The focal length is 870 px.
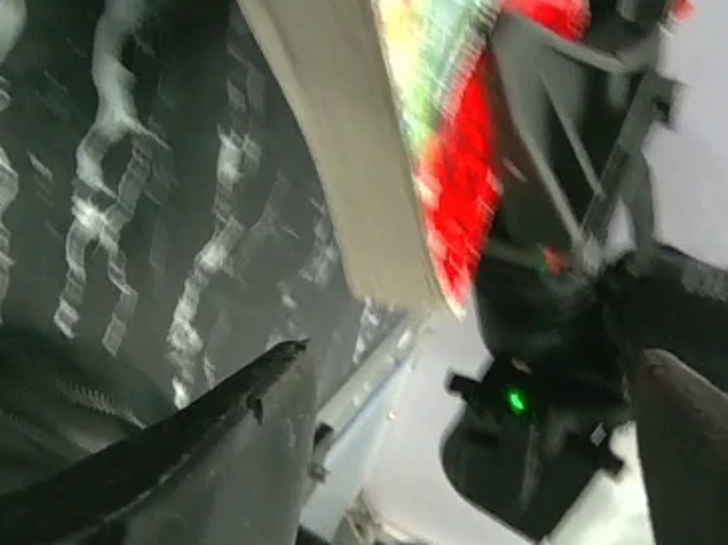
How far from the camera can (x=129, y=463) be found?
9.3 centimetres

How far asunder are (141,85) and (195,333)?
127 millimetres

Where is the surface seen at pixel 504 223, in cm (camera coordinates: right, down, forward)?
(4.3, -1.5, 25.8)

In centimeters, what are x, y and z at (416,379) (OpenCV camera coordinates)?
(5.1, 9.9, 80.5)

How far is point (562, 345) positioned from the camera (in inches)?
13.77

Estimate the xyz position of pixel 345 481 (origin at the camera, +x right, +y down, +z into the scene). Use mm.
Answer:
(-13, 186, 786)

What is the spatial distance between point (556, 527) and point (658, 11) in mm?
223

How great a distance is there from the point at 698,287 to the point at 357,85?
8.23 inches

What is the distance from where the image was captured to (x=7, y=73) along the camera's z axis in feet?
0.605

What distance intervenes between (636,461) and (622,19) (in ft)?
0.608

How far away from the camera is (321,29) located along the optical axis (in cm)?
15.6

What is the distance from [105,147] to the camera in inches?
8.90

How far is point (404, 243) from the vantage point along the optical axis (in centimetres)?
19.6

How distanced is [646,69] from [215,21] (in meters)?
0.139

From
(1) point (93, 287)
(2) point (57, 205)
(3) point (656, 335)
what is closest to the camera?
(2) point (57, 205)

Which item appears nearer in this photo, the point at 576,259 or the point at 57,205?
the point at 57,205

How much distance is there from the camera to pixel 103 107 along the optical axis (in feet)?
0.712

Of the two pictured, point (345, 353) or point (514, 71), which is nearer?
point (514, 71)

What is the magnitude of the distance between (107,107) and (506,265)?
15.6cm

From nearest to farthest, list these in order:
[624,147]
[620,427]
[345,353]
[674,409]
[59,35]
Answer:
1. [674,409]
2. [59,35]
3. [624,147]
4. [620,427]
5. [345,353]

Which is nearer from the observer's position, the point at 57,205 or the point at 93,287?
the point at 57,205

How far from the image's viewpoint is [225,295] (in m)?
0.340

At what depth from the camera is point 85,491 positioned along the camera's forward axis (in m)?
0.085
